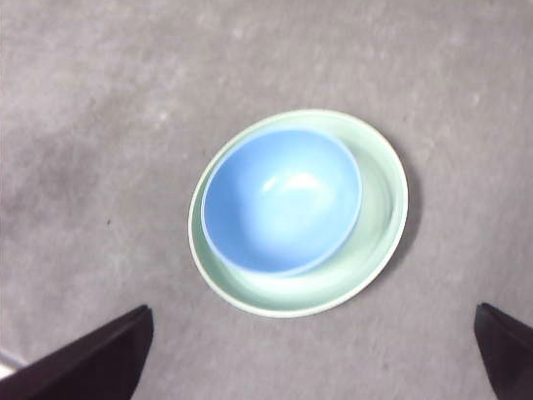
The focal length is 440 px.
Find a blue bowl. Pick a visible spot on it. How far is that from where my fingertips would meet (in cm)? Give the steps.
Where the fingertips would meet: pixel (317, 318), depth ≈ 12.3 cm
Blue bowl: pixel (283, 195), depth ≈ 42.0 cm
Ahead = object depth - fingertip depth = 42.0 - 12.3 = 29.7 cm
Right of the fingertips ≈ -3.0 cm
Down from the fingertips ≈ -4.7 cm
Straight-line distance = √(ahead² + right² + down²) = √(29.7² + (-3.0)² + (-4.7)²) = 30.2 cm
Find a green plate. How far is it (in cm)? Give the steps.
Location: (309, 292)
Edge pixels: (189, 213), (406, 213)
Size in pixels = 406 - 189 = 217 px
Actual size ≈ 20.0 cm
Depth = focal length × actual size / size in pixels = 440 × 20.0 / 217 = 40.6 cm
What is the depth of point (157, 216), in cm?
44.4
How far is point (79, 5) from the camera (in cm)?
63.2
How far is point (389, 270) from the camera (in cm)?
36.6
